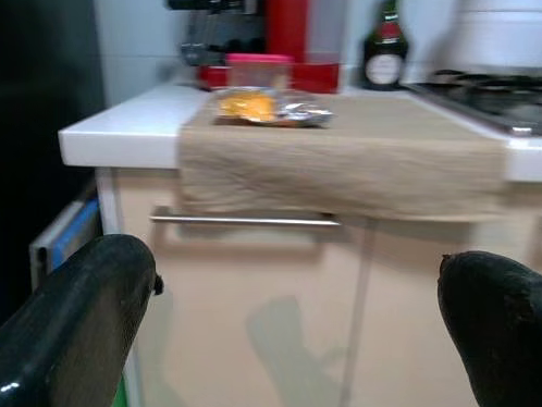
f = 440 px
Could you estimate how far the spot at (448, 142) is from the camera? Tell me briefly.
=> The spot at (448, 142) sits 435 mm from the camera.
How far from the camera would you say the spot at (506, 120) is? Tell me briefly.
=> The spot at (506, 120) has a depth from the camera of 514 mm.
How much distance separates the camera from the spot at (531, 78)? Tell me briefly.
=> In this image, the depth of the spot at (531, 78) is roughly 736 mm.
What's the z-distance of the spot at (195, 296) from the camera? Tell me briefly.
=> The estimated depth of the spot at (195, 296) from the camera is 495 mm.
